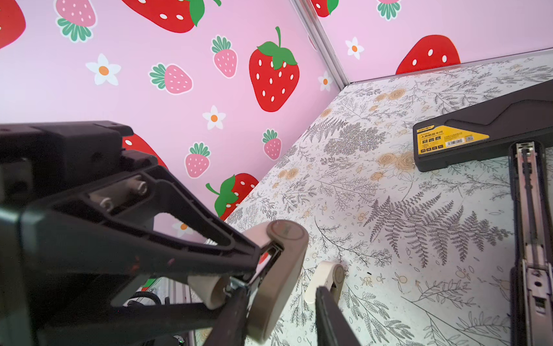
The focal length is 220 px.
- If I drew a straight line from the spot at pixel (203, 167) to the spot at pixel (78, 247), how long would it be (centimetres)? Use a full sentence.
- The actual distance between the spot at pixel (203, 167) and the spot at pixel (78, 247) is close to 59.5 cm.
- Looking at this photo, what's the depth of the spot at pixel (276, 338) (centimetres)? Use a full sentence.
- The distance from the camera to the spot at pixel (276, 338) is 30.5 cm.
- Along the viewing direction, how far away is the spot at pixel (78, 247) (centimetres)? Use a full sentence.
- In this image, the depth of the spot at pixel (78, 247) is roughly 7.6 cm.
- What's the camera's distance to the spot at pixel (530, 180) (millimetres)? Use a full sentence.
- The range from the camera to the spot at pixel (530, 180) is 214 mm.
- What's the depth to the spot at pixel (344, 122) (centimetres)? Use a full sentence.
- The z-distance from the camera to the spot at pixel (344, 122) is 57.9 cm.
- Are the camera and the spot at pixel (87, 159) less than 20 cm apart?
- Yep
